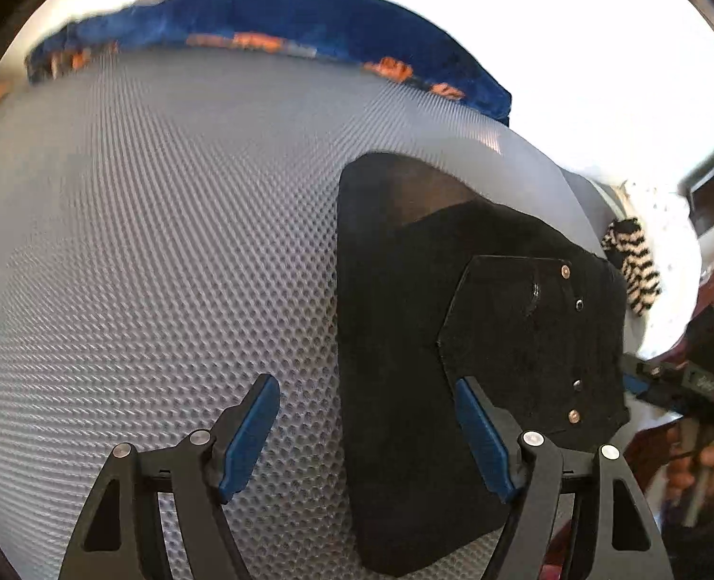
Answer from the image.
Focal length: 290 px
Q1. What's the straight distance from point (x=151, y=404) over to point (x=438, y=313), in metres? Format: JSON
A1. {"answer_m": 0.151}

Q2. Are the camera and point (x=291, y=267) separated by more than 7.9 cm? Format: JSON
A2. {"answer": true}

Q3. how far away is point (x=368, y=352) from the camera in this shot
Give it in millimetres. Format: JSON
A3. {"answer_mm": 144}

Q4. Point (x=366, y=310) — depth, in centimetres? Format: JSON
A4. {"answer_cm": 15.5}

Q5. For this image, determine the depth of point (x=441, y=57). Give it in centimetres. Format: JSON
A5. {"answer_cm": 31.1}

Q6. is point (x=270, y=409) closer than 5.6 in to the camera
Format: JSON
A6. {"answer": true}

